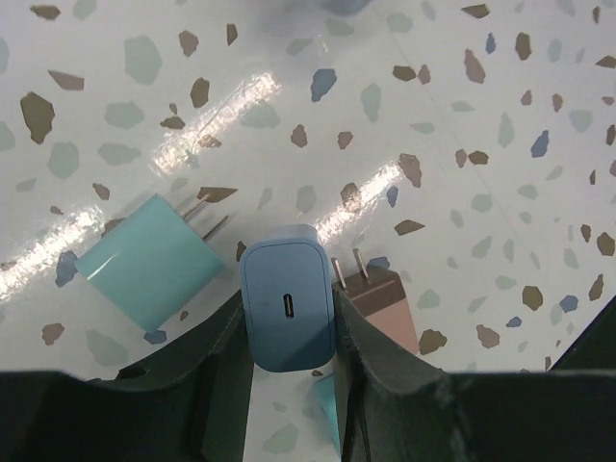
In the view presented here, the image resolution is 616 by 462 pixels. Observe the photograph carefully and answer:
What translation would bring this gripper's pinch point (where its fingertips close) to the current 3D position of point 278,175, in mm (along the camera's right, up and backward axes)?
(-10, 54, -40)

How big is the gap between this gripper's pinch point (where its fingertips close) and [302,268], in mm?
36

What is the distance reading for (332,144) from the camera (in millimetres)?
195

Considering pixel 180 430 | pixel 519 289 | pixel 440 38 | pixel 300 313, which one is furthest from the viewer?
pixel 519 289

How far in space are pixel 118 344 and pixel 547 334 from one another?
25.6cm

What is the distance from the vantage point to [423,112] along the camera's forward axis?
8.23 inches

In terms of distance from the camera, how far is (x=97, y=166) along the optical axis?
16.4cm

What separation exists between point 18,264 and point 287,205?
0.120m

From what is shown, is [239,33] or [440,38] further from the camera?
[440,38]

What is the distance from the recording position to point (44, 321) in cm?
16.2

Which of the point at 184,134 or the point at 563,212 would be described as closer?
the point at 184,134

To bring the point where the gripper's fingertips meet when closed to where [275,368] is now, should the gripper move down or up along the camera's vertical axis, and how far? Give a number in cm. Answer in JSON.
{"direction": "down", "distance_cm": 1.8}

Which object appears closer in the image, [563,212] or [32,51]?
[32,51]

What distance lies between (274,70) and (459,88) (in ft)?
0.354

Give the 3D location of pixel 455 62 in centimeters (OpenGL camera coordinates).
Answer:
(8.1, 9.8, -21.3)

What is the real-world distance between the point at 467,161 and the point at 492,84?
1.93 inches

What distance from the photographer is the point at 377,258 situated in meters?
0.206

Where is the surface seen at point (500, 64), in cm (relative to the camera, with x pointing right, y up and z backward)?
(11.2, 10.1, -22.2)

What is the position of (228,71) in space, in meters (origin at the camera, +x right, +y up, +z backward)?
(-0.041, 0.077, -0.178)

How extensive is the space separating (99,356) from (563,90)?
0.304 meters

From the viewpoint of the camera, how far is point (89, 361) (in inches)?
6.63

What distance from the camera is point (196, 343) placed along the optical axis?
90 millimetres

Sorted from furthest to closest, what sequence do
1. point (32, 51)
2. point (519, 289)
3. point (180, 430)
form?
point (519, 289)
point (32, 51)
point (180, 430)

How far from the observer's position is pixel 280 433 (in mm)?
197

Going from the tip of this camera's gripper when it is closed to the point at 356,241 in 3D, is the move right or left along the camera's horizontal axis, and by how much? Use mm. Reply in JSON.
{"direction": "right", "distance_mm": 31}

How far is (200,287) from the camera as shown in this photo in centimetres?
16.0

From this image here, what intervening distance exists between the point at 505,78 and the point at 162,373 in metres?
0.242
